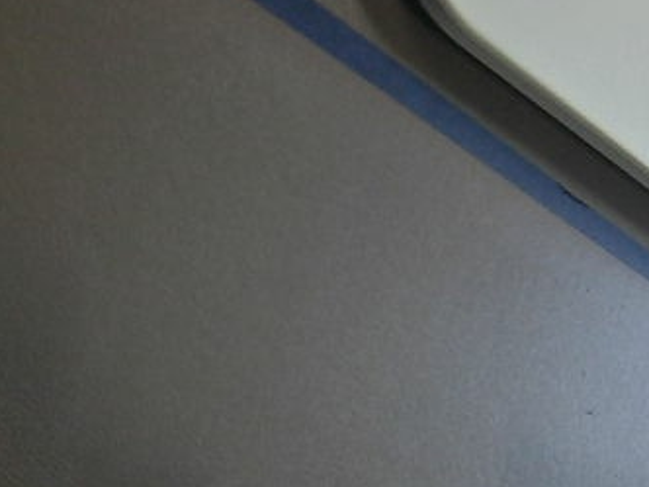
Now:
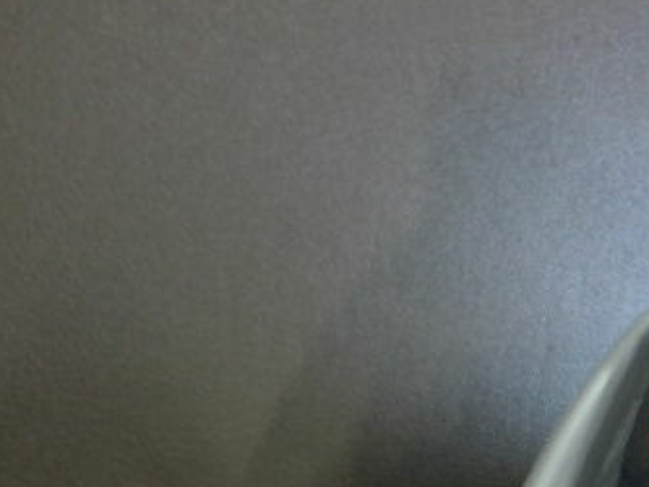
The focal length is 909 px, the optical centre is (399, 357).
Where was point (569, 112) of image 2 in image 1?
[588, 462]
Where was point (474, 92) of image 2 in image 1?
[528, 471]
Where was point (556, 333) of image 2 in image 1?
out of view
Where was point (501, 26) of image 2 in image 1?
[543, 423]
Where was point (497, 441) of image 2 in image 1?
out of view
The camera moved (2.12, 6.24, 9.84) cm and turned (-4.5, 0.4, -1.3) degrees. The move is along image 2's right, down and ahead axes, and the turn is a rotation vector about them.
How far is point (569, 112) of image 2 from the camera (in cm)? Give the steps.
Match in image 1: (588, 462)
Lens distortion: small
Without the rotation = (588, 462) rotated by (4.5, -0.4, 1.3) degrees = (579, 394)
Parallax in y = 394 - 112 = 282 px
Pixels from centre = 394 - 357 = 37 px
Depth = (focal length * move down - pixels from centre * move ahead) / parallax = (909 * 6.24 - 37 * 9.84) / 282 = (5672.16 - 364.08) / 282 = 5308.08 / 282 = 18.8 cm
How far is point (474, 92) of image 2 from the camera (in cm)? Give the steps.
Match in image 1: (528, 471)
Lens distortion: small
Without the rotation = (528, 471) rotated by (4.5, -0.4, 1.3) degrees = (519, 402)
Parallax in y = 402 - 92 = 310 px
Pixels from centre = 402 - 357 = 45 px
Depth = (focal length * move down - pixels from centre * move ahead) / parallax = (909 * 6.24 - 45 * 9.84) / 310 = (5672.16 - 442.8) / 310 = 5229.36 / 310 = 16.9 cm
